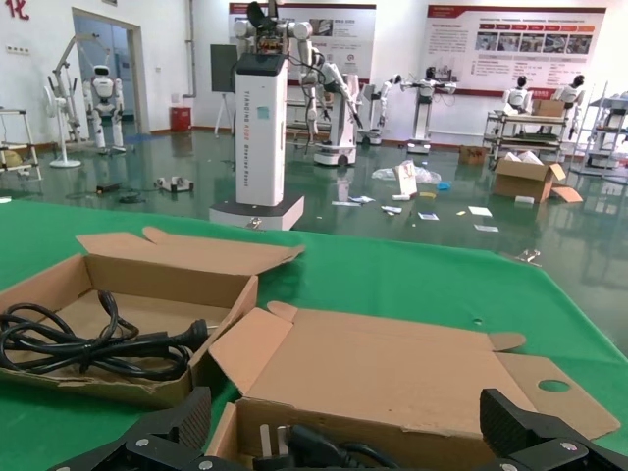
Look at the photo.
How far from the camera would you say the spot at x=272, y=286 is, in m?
0.577

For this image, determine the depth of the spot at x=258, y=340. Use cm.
37.8

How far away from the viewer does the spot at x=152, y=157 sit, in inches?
220.2

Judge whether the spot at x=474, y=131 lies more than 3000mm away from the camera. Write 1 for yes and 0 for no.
1

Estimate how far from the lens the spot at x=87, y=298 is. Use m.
0.509

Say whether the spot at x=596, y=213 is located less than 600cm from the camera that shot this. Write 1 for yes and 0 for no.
1

